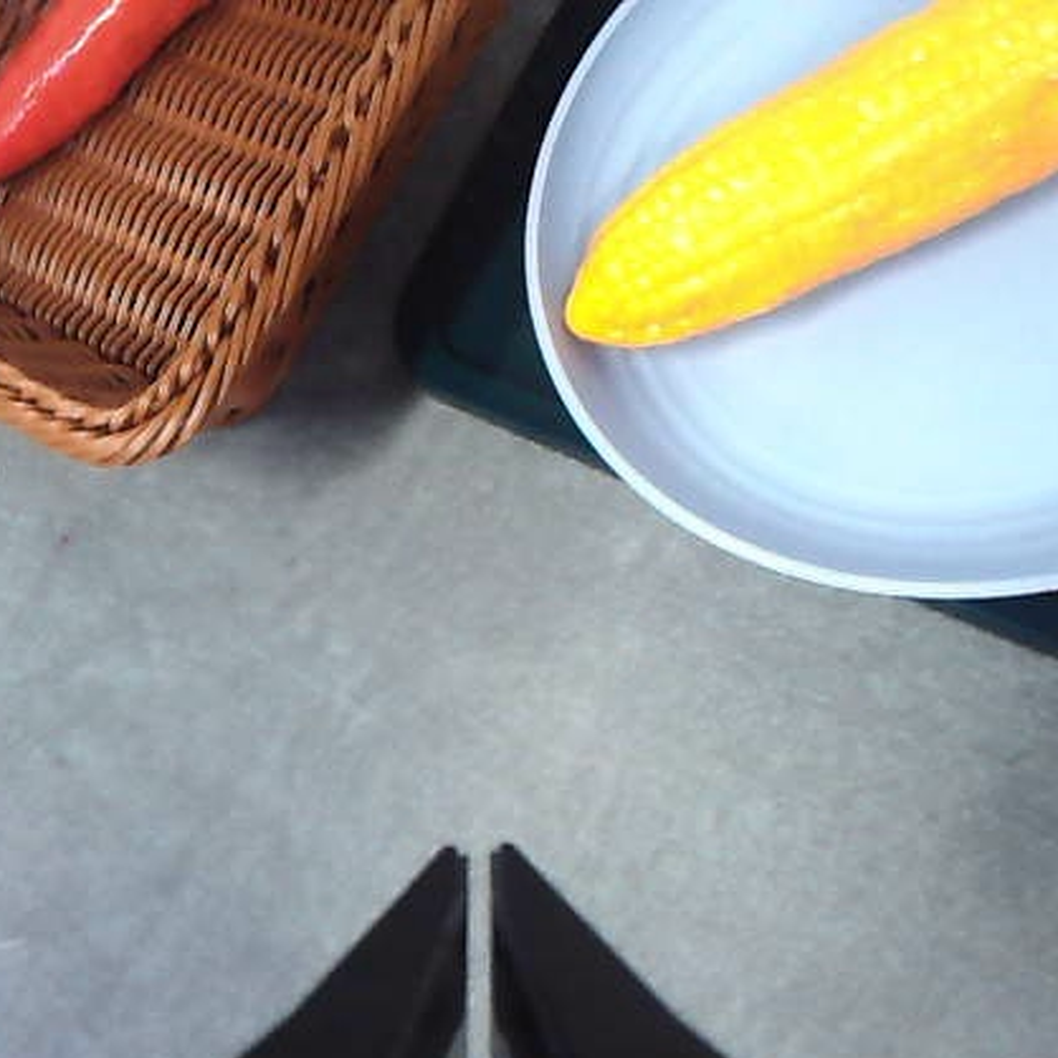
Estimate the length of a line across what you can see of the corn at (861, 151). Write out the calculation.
Real size ≈ 4.3 cm
Opposite edges: (820, 68), (909, 247)
Size in the image = sqrt((909 - 820)^2 + (247 - 68)^2) = 200 px
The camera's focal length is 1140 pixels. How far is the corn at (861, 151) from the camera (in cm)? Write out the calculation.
Distance = focal length * real size / size in the image = 1140 * 4.3 / 200 = 24.5 cm
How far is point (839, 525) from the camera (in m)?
0.259
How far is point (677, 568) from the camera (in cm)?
27.9
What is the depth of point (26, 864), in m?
0.320
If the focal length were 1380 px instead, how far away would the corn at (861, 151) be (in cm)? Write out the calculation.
Distance = focal length * real size / size in the image = 1380 * 4.3 / 200 = 29.7 cm
